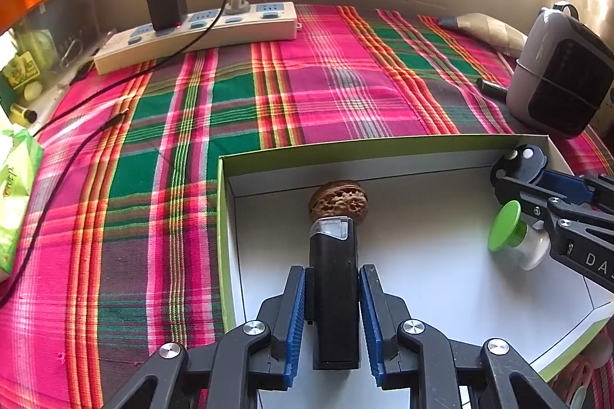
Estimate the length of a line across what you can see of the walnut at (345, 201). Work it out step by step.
Actual size ≈ 2.9 cm
Endpoints: (309, 201), (367, 202)
Size in pixels = sqrt((367 - 309)^2 + (202 - 201)^2) = 58 px
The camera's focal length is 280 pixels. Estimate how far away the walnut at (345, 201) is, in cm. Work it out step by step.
Depth = focal length * actual size / size in pixels = 280 * 2.9 / 58 = 14.0 cm
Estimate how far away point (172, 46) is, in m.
0.237
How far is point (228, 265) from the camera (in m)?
0.109
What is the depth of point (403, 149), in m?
0.153
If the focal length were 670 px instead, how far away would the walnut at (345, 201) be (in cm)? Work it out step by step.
Depth = focal length * actual size / size in pixels = 670 * 2.9 / 58 = 33.5 cm
